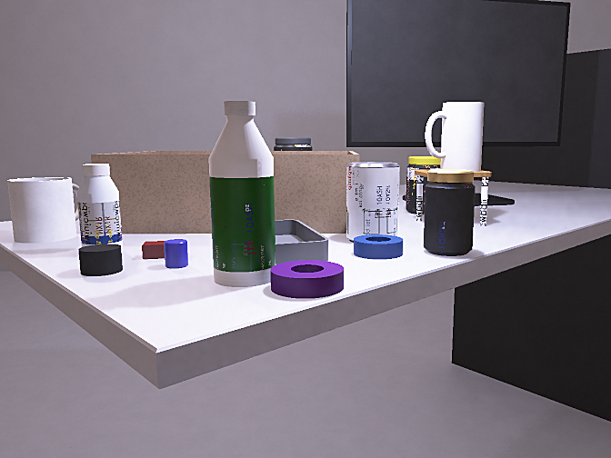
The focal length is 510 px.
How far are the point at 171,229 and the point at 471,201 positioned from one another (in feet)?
1.471

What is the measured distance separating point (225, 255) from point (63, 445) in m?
1.330

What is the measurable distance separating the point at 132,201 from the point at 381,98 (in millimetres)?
575

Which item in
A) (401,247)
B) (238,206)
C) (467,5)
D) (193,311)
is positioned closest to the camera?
(193,311)

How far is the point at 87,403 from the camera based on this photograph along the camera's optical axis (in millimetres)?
1757

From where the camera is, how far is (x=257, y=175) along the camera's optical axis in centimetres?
48.9

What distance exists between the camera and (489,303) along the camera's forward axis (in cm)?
180.9

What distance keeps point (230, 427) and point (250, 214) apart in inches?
49.68

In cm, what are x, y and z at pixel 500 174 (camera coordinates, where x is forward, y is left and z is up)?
(171.7, -67.3, 19.0)

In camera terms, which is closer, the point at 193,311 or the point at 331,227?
the point at 193,311

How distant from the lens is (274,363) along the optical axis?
6.631 feet

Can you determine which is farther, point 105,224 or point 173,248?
point 105,224

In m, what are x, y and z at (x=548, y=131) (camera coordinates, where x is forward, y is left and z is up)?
(1.173, -0.577, 0.232)

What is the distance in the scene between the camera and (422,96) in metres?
1.108

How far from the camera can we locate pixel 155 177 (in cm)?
78.3

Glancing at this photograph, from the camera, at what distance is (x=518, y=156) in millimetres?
1659

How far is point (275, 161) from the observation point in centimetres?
76.9
